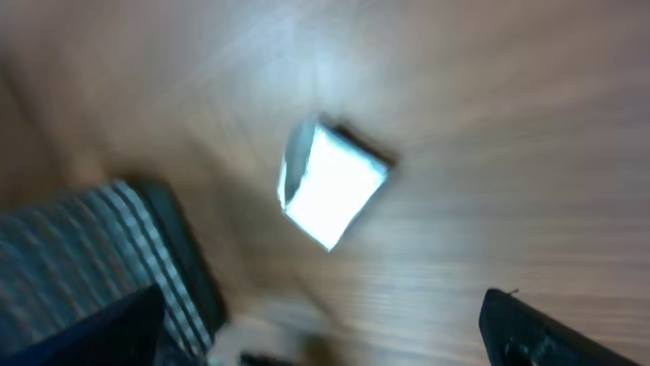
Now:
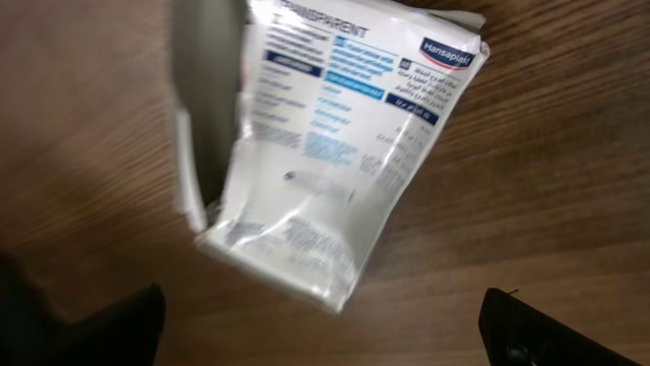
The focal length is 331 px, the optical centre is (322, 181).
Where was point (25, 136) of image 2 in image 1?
[192, 133]
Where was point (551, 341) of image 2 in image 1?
on the gripper
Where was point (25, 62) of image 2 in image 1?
[199, 104]
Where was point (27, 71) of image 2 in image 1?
[199, 108]
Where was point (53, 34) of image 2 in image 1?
[213, 97]
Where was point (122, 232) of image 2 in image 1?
[227, 182]
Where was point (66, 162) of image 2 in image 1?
[208, 147]
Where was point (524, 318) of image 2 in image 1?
on the gripper
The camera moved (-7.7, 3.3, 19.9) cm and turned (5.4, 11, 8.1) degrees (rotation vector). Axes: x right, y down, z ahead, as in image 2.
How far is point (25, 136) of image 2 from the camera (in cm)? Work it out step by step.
Match in image 1: (192, 133)
Lens distortion: small
Corrected for the turn = (192, 133) rotated by (-5.4, -11, -8.1) degrees = (109, 187)
Disparity in x = 109 - 25 = 84 px
Pixels from centre = 109 - 322 = -213 px
Depth = (focal length * move right - pixels from centre * move ahead) / disparity = (331 * (-7.7) - (-213) * 19.9) / 84 = (-2548.7 - (-4238.7)) / 84 = 1690 / 84 = 20.1 cm
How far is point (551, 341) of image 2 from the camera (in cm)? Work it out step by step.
Match in image 1: it moves with the camera, so can't triangulate
Estimated depth ~ 6.6 cm
